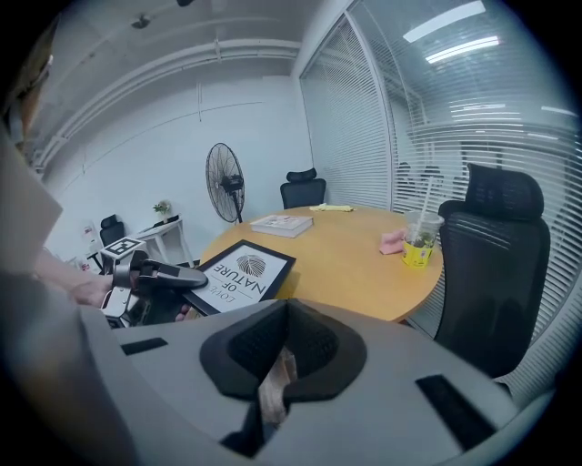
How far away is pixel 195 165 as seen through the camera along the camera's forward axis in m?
1.50

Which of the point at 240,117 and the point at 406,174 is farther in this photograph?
the point at 240,117

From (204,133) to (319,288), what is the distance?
2.17 m

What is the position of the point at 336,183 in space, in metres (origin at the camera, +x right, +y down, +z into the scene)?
(0.446, -0.471, 1.305)

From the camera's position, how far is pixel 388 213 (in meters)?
0.68

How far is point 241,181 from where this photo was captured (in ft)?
4.32

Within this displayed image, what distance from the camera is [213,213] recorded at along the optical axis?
174.3 cm

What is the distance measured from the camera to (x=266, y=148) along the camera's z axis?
1.64 m

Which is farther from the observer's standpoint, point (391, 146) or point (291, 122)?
point (291, 122)

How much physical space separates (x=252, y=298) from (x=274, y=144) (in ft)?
6.27

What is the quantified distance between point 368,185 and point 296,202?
2.623 ft

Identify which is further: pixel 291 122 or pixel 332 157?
pixel 291 122

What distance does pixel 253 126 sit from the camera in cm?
152.8

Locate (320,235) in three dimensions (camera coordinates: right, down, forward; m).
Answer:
(0.114, 0.019, 0.530)

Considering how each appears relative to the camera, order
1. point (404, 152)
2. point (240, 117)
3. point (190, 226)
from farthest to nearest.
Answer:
point (190, 226)
point (240, 117)
point (404, 152)

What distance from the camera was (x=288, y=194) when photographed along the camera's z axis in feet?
5.10

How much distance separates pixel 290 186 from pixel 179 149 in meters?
1.59

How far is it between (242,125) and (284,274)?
202.0cm

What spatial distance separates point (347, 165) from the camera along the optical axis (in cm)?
107.1

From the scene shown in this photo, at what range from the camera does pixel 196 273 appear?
0.637ft

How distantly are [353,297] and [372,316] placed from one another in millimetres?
53

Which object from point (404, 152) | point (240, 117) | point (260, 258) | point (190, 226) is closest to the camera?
point (260, 258)

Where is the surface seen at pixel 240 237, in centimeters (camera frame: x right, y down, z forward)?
(-24.0, 3.2, 62.5)
